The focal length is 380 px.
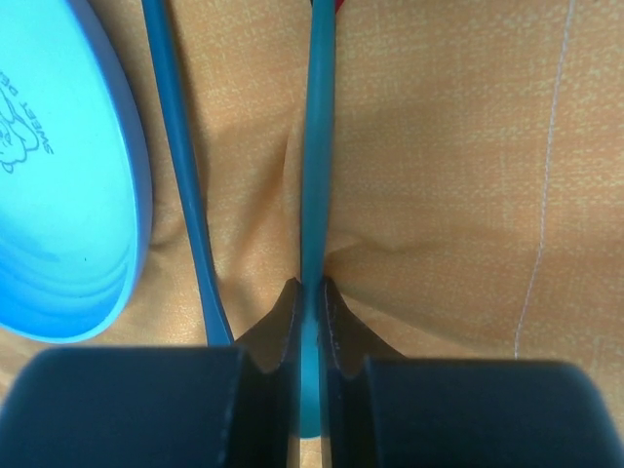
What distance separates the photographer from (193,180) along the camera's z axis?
140mm

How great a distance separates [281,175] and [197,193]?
0.113ft

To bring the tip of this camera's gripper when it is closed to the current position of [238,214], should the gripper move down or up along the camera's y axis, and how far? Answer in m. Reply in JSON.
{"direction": "up", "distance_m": 0.027}

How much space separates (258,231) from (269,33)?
0.224ft

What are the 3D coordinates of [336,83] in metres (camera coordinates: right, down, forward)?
(0.007, -0.047, 0.113)

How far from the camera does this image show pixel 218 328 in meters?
0.166

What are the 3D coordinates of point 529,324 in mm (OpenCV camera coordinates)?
(70, 28, 123)

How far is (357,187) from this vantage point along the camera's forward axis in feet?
0.411

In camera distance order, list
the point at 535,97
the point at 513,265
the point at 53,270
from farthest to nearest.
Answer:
the point at 53,270 > the point at 513,265 > the point at 535,97

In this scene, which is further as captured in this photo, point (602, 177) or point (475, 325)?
point (475, 325)

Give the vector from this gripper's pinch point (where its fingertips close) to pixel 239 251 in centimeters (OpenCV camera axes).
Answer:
(-2.9, -1.3, 0.5)

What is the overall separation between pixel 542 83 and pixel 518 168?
0.072ft

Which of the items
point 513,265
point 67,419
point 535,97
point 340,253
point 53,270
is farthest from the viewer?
point 53,270

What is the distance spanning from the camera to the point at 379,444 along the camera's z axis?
2.9 centimetres

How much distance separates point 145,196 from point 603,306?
156mm

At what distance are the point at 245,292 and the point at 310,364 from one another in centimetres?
4.1

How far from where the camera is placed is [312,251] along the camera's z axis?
13.4 cm

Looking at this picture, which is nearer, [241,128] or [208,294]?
[241,128]

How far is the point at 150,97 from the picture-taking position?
137mm

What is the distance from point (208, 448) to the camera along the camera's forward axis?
30mm

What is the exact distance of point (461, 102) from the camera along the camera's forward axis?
4.09 inches

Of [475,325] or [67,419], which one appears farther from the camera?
[475,325]

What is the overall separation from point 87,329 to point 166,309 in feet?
0.116

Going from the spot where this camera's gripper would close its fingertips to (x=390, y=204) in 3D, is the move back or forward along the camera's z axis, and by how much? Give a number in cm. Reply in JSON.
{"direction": "back", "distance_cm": 2.6}

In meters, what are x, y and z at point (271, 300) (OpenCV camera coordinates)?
(-0.017, 0.026, 0.159)

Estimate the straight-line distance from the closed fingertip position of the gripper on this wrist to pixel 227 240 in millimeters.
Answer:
37

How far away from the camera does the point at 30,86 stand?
0.511 feet
